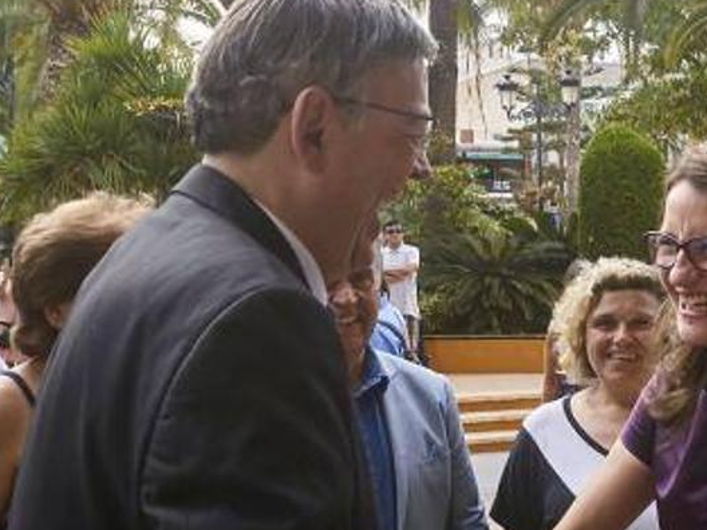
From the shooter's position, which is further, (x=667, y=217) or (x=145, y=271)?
(x=667, y=217)

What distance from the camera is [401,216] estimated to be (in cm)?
2240

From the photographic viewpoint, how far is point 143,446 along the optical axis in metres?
1.50

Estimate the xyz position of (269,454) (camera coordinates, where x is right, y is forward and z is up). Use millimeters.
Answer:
(-84, 1451, -196)

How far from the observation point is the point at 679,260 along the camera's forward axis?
7.98 feet

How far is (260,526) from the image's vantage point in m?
1.42

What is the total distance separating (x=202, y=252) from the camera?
1.59 meters

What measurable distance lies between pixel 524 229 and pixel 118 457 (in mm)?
20687

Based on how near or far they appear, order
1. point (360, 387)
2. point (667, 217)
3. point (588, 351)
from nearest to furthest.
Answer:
point (667, 217)
point (360, 387)
point (588, 351)

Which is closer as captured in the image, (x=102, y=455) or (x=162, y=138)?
(x=102, y=455)

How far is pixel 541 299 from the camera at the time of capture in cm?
2066

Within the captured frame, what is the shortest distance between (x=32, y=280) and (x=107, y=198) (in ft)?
1.09

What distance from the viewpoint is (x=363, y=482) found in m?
1.61

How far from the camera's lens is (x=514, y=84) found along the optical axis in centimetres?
2930

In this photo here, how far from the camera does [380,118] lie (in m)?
1.81

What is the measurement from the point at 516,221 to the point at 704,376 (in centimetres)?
1981

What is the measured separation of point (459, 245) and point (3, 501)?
729 inches

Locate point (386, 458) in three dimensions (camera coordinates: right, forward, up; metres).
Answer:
(0.08, 3.20, -0.45)

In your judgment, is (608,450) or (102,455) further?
(608,450)

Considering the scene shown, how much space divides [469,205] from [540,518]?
1931 cm

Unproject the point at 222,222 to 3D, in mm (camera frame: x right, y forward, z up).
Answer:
(-155, 1681, 52)

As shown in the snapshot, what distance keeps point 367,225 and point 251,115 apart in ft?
0.97

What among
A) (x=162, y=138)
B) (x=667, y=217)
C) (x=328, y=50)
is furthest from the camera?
(x=162, y=138)
